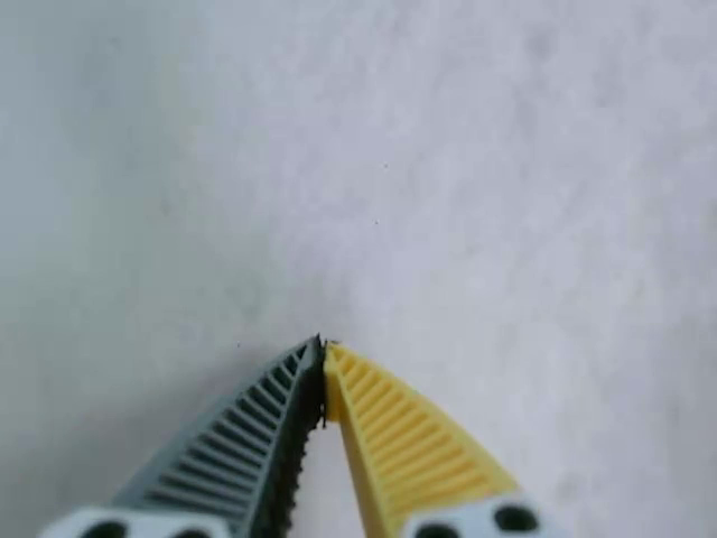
**Depth to the point at (327,286), please. A rough figure will do. Answer in a sentence.**
The camera depth at the point at (327,286) is 6 inches.

**Estimate the distance between the camera and the point at (244,194). A rough figure will do. Answer in a sentence.**
The point at (244,194) appears at a camera distance of 6 inches.

**How far is the point at (454,388) from where the picture was taken? A rough figure will do. Answer in a sentence.**
By my estimate, the point at (454,388) is 6 inches from the camera.

**What's the z-distance of the point at (14,345) from the camera? A rough figure will do. Answer in a sentence.**
The point at (14,345) sits 6 inches from the camera.

**How far away from the viewer does the point at (385,91) sit? A rough figure will do. Answer in a sentence.**
The camera is separated from the point at (385,91) by 6 inches.

**Estimate depth: the point at (453,21). A rough figure will do. Answer in a sentence.**
From the lens, the point at (453,21) is about 6 inches away.

